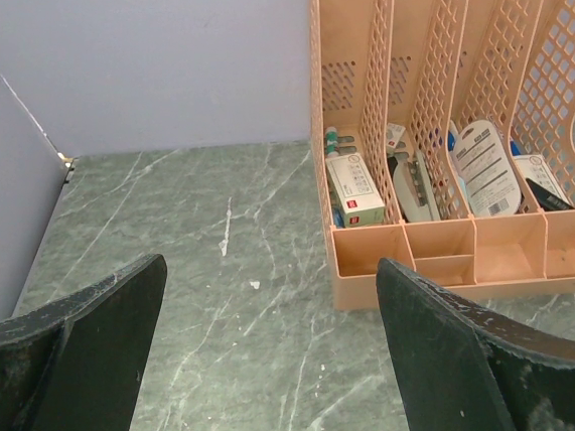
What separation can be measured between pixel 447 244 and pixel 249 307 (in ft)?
0.837

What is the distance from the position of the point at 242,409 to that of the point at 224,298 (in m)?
0.136

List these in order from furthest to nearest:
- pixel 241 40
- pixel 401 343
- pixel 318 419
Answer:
pixel 241 40, pixel 318 419, pixel 401 343

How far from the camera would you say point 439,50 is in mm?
503

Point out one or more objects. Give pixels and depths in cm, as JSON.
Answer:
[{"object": "orange-pink slotted file organizer", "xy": [436, 124], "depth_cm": 53.0}]

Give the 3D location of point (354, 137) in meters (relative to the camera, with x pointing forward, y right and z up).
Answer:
(0.659, 0.112, 0.129)

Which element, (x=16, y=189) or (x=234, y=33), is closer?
(x=234, y=33)

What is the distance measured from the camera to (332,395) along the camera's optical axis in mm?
433

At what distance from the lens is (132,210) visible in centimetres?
60.5

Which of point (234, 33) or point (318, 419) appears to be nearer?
point (318, 419)

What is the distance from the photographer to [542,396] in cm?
6.5

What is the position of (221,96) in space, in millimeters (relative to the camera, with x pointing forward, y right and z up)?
(609, -103, 185)

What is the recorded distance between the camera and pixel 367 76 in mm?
570

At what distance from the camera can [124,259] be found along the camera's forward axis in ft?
1.808

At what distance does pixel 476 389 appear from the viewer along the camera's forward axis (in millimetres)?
83

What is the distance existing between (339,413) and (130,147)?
0.537 m

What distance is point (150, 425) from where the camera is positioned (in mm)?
423

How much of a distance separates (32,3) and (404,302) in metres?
0.588
